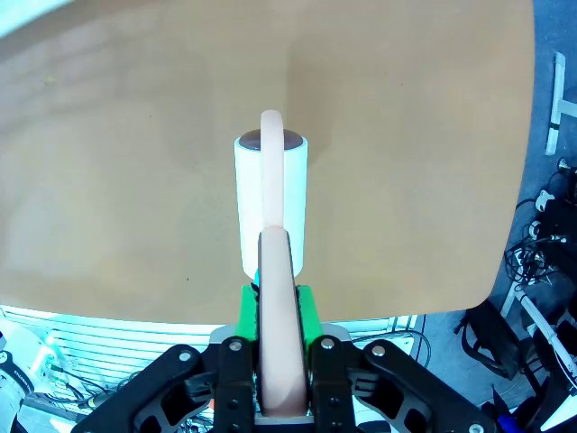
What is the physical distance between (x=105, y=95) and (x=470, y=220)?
479 millimetres

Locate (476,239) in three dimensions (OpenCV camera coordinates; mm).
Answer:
(260, 24, 404)

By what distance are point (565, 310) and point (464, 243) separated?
1882 mm

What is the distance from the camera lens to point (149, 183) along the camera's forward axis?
14.33 inches

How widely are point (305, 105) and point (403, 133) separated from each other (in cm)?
11.4

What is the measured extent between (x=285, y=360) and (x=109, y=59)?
1.179 ft

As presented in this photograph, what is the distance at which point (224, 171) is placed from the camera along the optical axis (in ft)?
1.182

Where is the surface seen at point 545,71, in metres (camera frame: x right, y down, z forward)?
(1.049, -0.615, 0.933)

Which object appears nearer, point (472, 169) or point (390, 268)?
point (472, 169)

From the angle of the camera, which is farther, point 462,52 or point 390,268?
point 390,268

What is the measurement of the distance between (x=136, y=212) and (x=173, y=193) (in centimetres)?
6.0

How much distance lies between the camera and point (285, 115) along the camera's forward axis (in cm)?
33.3

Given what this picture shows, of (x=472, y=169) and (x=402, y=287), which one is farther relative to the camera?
(x=402, y=287)

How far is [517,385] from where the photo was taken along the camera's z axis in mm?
1832

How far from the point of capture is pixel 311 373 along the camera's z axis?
0.318 ft

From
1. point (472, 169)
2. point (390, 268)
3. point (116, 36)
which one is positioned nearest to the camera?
point (116, 36)

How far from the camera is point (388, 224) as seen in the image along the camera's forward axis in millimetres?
391

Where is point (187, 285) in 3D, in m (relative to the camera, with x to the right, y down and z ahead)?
(-0.139, 0.087, 0.430)

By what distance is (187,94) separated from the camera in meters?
0.320

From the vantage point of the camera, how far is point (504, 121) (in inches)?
13.01

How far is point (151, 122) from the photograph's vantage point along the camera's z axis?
0.332 metres

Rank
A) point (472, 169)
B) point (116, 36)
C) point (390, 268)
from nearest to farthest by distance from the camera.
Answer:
point (116, 36)
point (472, 169)
point (390, 268)

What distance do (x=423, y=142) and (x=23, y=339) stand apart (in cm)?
95.1
